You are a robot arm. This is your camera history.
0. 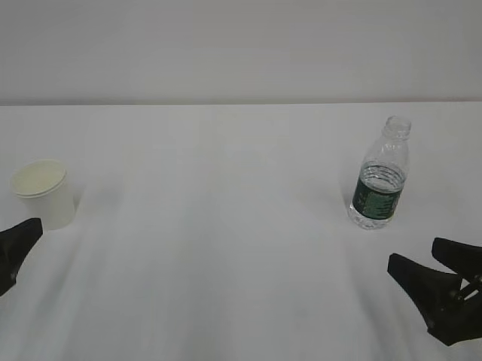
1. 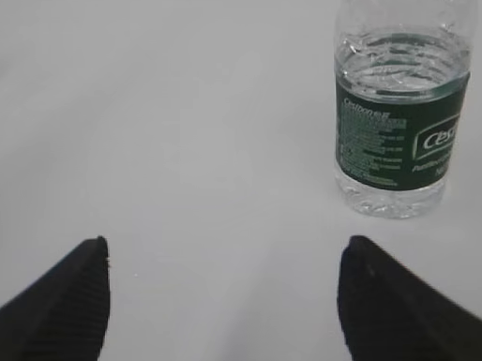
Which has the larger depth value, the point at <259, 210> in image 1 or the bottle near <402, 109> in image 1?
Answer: the point at <259, 210> in image 1
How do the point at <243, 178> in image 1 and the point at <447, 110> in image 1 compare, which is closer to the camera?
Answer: the point at <447, 110> in image 1
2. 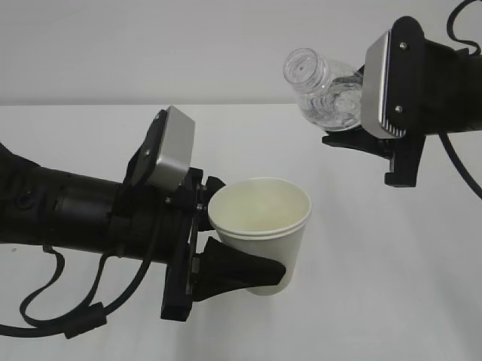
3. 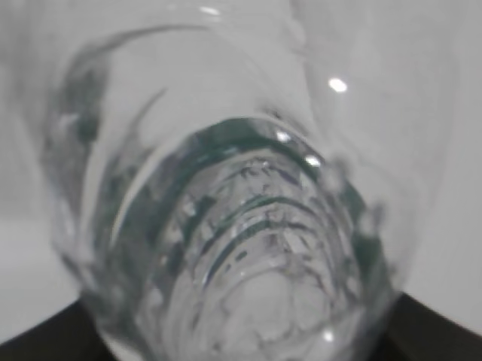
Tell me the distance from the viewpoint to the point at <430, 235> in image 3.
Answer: 17.2 inches
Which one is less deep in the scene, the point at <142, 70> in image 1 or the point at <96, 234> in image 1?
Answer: the point at <96, 234> in image 1
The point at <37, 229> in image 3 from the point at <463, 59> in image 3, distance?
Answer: 17.8 inches
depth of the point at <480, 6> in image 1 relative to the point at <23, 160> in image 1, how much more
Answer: 2.6 inches
